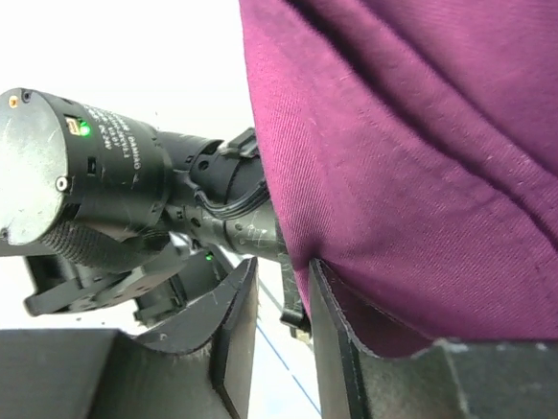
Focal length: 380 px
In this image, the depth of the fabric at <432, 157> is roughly 10 cm.
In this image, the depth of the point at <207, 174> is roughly 18 cm.
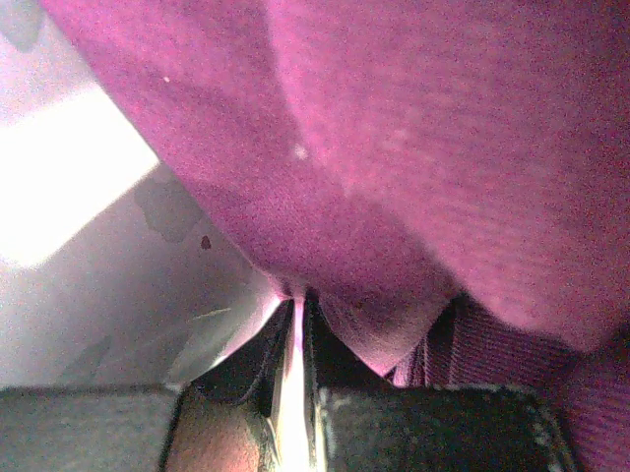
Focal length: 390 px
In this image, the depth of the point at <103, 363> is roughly 7 cm.
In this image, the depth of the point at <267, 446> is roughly 5 cm.
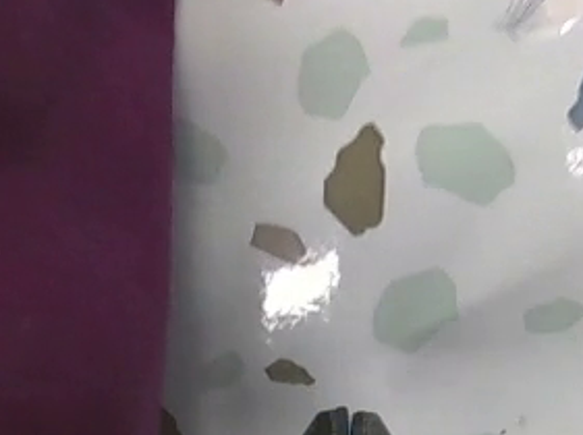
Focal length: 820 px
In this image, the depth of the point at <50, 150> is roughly 13 cm.
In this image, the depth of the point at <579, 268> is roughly 15 cm.
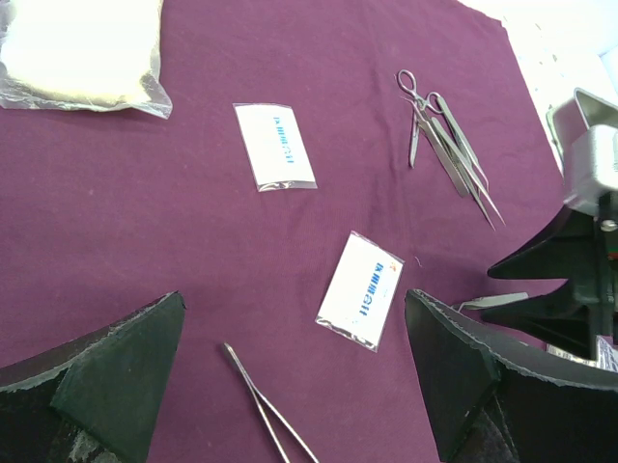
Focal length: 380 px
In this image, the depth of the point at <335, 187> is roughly 29 cm.
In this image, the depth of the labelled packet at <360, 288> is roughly 26 cm.
